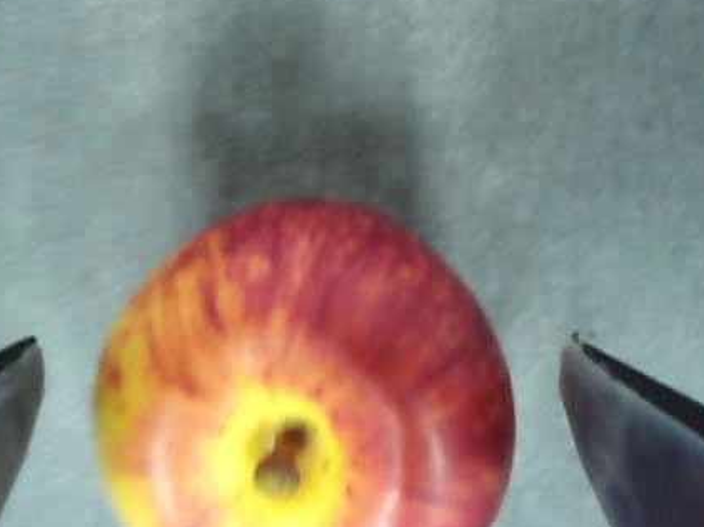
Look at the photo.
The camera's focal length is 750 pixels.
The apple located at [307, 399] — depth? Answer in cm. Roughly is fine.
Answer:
12 cm
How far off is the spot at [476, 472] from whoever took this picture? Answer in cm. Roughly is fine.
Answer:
12 cm
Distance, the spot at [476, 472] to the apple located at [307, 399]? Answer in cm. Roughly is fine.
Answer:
3 cm
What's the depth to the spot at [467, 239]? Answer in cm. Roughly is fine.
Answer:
18 cm
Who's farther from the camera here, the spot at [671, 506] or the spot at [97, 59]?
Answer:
The spot at [97, 59]
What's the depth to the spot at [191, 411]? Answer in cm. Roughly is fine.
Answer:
12 cm
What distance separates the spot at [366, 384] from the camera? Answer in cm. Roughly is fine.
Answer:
11 cm
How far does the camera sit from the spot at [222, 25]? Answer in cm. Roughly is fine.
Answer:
18 cm
